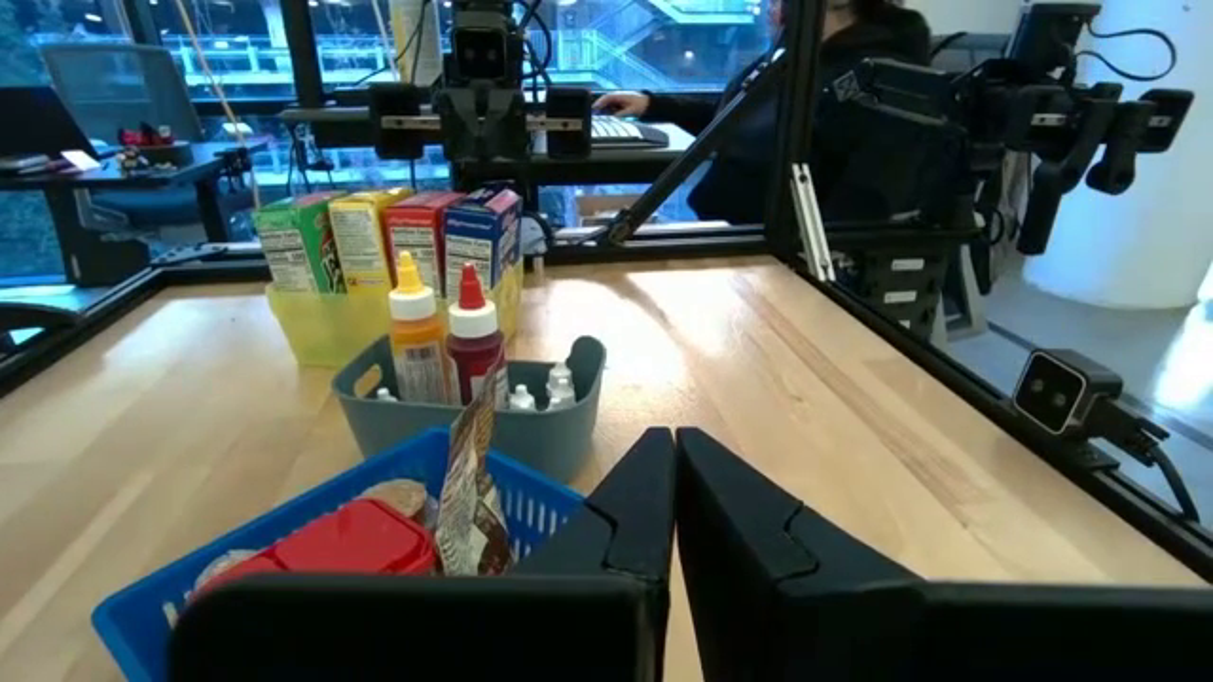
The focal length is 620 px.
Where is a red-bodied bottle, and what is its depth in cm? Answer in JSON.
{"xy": [474, 340], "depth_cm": 35.4}
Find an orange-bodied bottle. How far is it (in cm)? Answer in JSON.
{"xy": [419, 334], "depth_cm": 38.2}
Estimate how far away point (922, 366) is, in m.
0.515
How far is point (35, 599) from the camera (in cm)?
28.8
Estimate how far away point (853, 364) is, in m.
0.511
